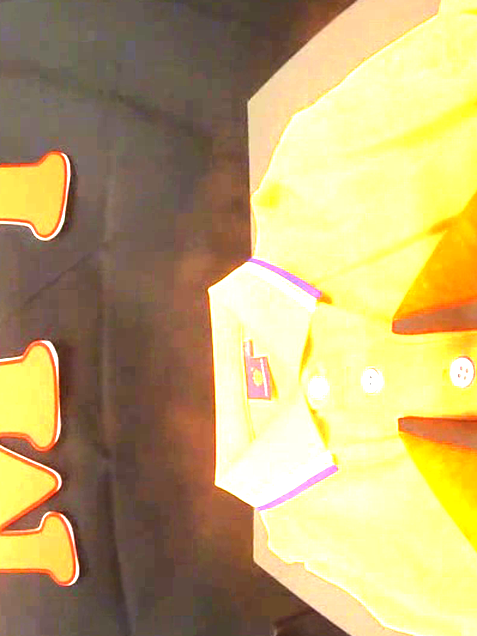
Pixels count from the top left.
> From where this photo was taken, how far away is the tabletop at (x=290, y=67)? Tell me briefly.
Maybe 24.1 centimeters.
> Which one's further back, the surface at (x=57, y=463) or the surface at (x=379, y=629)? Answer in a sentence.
My answer is the surface at (x=57, y=463).
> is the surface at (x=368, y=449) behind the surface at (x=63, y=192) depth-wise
Nope
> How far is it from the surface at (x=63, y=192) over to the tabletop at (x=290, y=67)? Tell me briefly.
approx 46.1 centimeters
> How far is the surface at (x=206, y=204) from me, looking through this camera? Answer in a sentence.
I'd estimate 66.7 centimeters.
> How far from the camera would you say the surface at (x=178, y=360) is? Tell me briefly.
Close to 60.4 centimeters.
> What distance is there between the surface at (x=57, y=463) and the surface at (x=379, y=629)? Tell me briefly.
Roughly 50.9 centimeters in a straight line.
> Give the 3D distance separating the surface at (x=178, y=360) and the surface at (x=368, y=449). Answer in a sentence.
That's roughly 47.4 centimeters.
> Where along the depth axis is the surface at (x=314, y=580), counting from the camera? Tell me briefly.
Approximately 21.1 centimeters.
